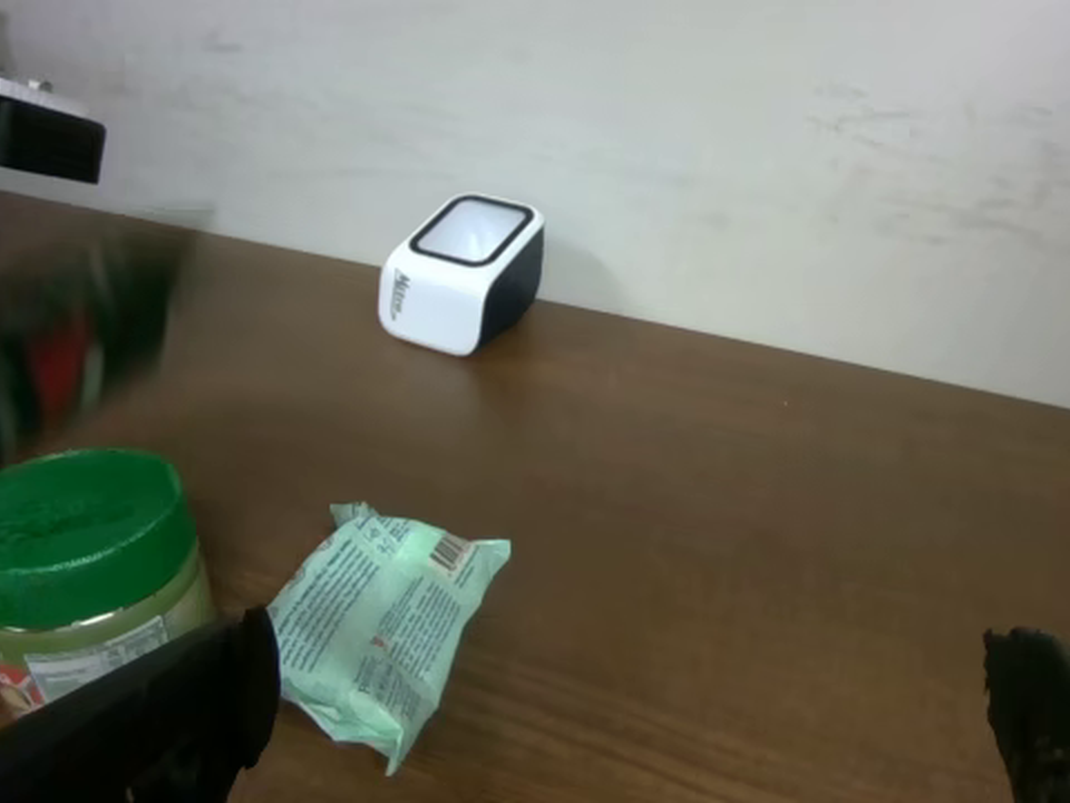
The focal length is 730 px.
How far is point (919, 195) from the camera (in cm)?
53.8
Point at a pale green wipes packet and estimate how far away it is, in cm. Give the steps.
Pixel: (373, 610)
Opposite edges: (321, 725), (418, 522)
Span in the image = √((418 - 321)² + (725 - 522)²) = 225 px
Actual span ≈ 9.0 cm
Distance = focal length × actual span / span in the image = 730 × 9.0 / 225 = 29.2 cm
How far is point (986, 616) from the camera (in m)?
0.36
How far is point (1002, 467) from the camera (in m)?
0.49
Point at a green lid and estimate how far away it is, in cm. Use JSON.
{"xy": [67, 538], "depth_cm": 20.7}
